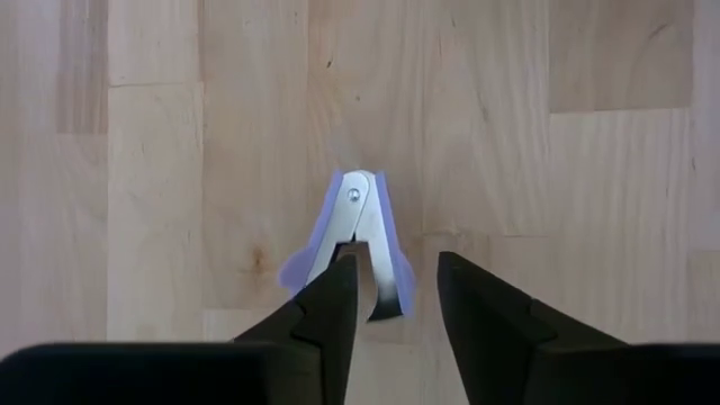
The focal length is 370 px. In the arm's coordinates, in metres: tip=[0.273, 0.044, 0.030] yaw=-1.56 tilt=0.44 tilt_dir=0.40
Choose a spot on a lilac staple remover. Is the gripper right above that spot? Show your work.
Lilac staple remover: pixel (359, 230)
Spot straight below the gripper: (402, 259)
Error right in the image: about -0.016 m
Error up in the image: about 0.011 m
Image right, in the arm's axes = (cos(yaw), sin(yaw)) = (cos(-1.56), sin(-1.56)) = (0.011, -1.000)
Image up, in the arm's axes = (-sin(yaw), cos(yaw)) = (1.000, 0.011)
Move = error right * image right + error up * image up = -0.016 * (0.011, -1.000) + 0.011 * (1.000, 0.011) = (0.011, 0.016) m
New position = tip + move = (0.273, 0.044) + (0.011, 0.016) = (0.284, 0.060) m
Length of the move = sqrt(0.011^2 + 0.016^2) = 0.019 m
Lined up (within 0.02 m)? 0.019 < 0.02, so yes
